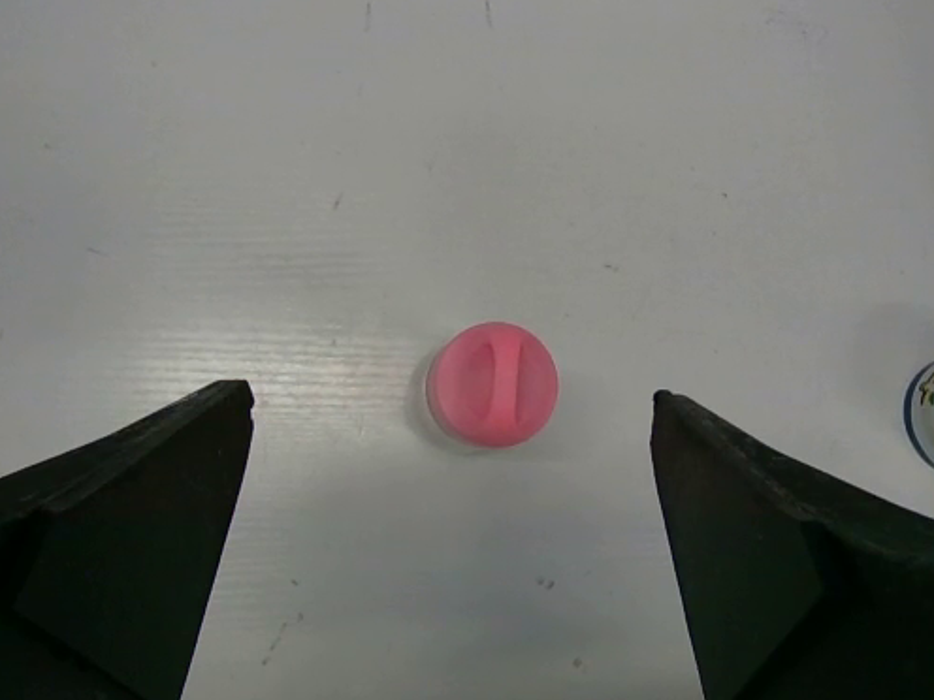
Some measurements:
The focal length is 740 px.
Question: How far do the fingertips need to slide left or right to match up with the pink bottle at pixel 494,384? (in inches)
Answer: right: 0.4

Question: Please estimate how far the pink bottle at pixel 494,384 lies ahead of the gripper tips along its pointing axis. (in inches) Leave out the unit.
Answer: 2.0

